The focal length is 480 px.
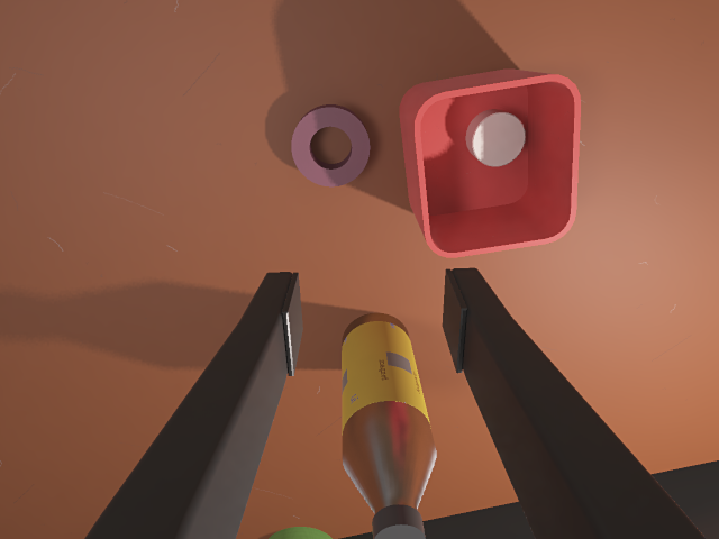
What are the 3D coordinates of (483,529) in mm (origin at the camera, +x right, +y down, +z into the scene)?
(156, 327, 600)

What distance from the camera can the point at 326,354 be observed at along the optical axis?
462 millimetres

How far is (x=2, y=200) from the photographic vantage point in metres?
0.39

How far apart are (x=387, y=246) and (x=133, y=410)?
1.008 feet

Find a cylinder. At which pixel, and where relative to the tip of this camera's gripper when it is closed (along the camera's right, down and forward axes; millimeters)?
(495, 137), offset (98, -107, 220)

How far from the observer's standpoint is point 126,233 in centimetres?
40.3

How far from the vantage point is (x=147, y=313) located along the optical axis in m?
0.44

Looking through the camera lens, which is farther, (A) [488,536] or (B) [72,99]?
(A) [488,536]

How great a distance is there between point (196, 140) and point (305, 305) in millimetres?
168

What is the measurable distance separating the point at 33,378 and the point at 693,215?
0.63 meters

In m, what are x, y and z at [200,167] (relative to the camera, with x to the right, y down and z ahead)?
(-0.127, -0.081, 0.382)

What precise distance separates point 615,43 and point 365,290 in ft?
0.90

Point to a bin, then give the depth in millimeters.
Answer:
(480, 191), 396 millimeters

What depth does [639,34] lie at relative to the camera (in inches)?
13.88

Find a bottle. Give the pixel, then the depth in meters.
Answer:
(385, 425), 0.314 meters

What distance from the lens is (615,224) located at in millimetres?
415

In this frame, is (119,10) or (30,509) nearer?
(119,10)

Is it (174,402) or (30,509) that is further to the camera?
(30,509)

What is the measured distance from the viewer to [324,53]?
1.149ft

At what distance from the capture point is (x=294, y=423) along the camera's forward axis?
49.7 cm
